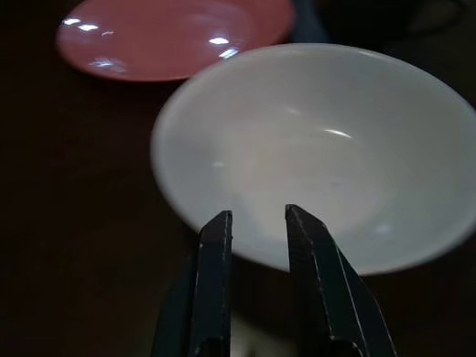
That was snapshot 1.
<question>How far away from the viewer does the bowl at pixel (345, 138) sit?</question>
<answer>231 mm</answer>
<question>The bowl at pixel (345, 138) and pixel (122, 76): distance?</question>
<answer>177 mm</answer>
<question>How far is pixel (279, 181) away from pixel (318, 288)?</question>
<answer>146 mm</answer>
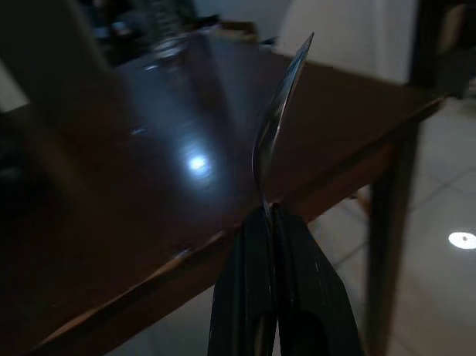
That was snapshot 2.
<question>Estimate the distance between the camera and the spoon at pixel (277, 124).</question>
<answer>103 mm</answer>
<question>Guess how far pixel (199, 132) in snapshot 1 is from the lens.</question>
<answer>210 mm</answer>
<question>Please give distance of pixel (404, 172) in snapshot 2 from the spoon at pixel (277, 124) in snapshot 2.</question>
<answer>341 mm</answer>
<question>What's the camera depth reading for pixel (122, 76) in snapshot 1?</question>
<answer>289 mm</answer>
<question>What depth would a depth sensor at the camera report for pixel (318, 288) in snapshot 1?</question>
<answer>74 mm</answer>
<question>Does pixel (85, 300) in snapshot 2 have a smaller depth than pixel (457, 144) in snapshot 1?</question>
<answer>no</answer>
